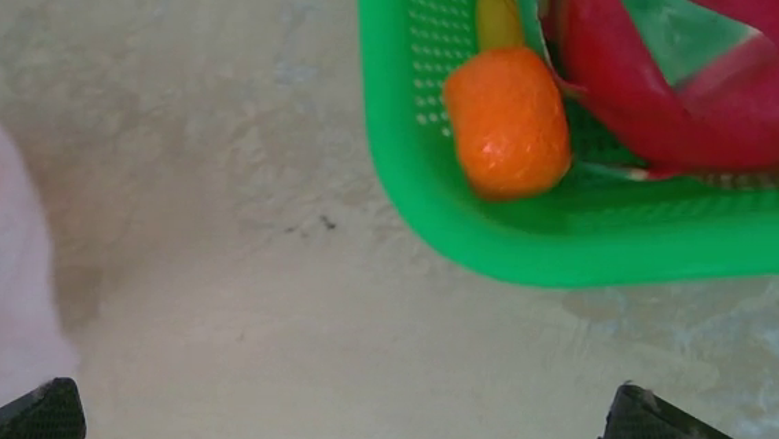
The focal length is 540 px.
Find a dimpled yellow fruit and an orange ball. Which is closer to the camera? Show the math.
Dimpled yellow fruit: at (500, 30), depth ≈ 24.7 cm
Orange ball: at (503, 101), depth ≈ 19.1 cm
Compare the depths: 19.1 < 24.7
Closer: orange ball
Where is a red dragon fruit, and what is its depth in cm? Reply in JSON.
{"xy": [665, 14], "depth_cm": 15.7}
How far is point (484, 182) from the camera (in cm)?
20.2
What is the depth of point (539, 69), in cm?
19.3
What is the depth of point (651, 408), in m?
0.08
